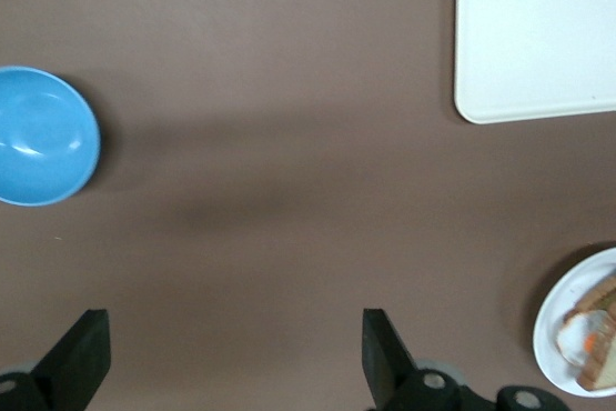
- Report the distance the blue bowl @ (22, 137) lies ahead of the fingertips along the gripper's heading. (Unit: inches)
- Around 11.0in to go.
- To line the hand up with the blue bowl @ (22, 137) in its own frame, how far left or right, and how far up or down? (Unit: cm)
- It's 23.9cm to the left and 5.7cm up.
